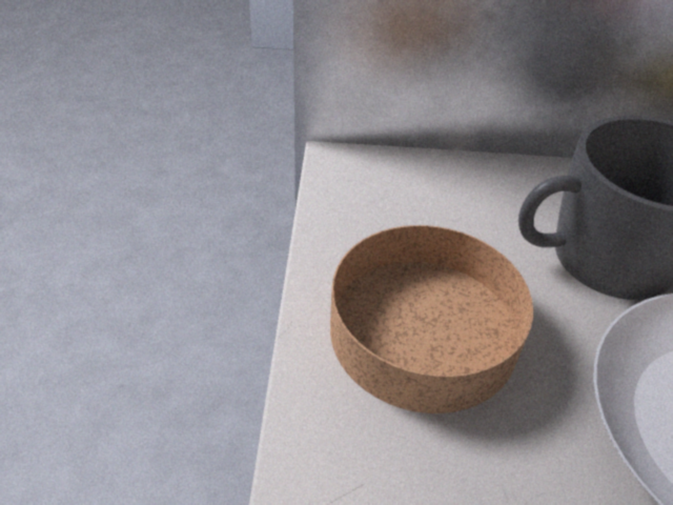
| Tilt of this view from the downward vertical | 45 degrees |
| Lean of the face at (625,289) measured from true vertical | 9 degrees |
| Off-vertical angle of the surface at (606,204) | 2 degrees |
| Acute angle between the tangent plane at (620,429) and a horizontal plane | 31 degrees |
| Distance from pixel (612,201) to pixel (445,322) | 122 millimeters |
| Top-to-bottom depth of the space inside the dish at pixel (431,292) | 33 millimeters |
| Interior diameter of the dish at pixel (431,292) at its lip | 115 millimeters |
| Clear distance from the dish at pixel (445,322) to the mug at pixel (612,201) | 28 millimeters |
